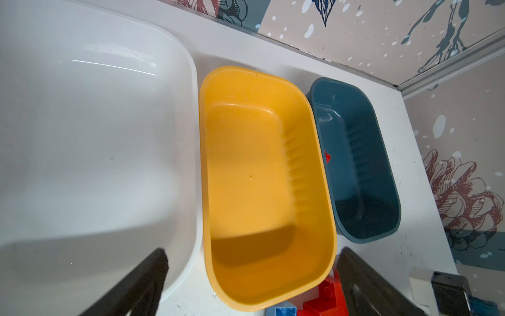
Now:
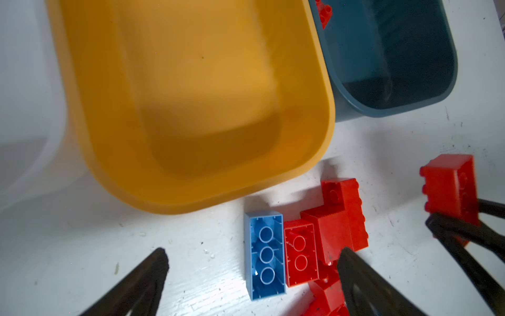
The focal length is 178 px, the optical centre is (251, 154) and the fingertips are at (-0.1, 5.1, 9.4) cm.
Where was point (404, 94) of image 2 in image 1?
[372, 225]
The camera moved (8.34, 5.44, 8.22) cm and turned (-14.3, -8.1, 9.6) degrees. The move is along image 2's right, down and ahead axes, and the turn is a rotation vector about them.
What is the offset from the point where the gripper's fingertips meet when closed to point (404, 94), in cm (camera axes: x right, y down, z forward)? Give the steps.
Match in image 1: (372, 225)
Lens distortion: small, but non-square pixels can throw off triangulation
Estimated depth ≈ 21.5 cm
Right of the camera ≈ 18.5 cm
Down from the camera ≈ -6.8 cm
From the fingertips = (right, down, depth) - fingertips = (18.5, -6.8, 21.5) - (-0.1, 5.1, 9.4) = (18.6, -11.9, 12.1) cm
Between the fingers? no
